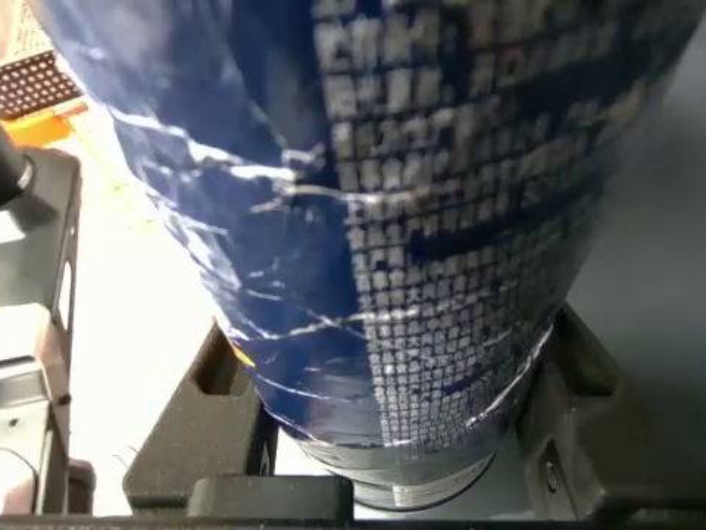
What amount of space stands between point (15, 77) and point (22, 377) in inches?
14.96

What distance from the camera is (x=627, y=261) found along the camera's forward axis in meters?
0.23

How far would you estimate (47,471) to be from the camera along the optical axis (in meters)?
0.33

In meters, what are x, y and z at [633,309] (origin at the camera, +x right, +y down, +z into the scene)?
(0.126, 0.020, 0.215)

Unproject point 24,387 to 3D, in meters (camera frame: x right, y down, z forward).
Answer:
(-0.245, 0.092, 0.360)

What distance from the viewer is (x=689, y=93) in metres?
0.26

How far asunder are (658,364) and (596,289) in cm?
4.2

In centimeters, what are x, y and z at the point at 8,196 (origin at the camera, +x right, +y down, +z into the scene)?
(-32.0, -6.4, 44.8)

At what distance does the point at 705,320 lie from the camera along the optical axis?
0.677 feet

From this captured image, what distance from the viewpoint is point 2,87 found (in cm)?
55.1

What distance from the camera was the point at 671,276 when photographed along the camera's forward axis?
22.0 centimetres

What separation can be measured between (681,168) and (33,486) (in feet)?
1.42

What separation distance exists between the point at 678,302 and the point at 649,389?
4.6 centimetres

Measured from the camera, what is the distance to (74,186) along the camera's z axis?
495mm

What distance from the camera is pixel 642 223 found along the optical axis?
23.9 cm

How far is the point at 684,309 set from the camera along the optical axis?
211 millimetres
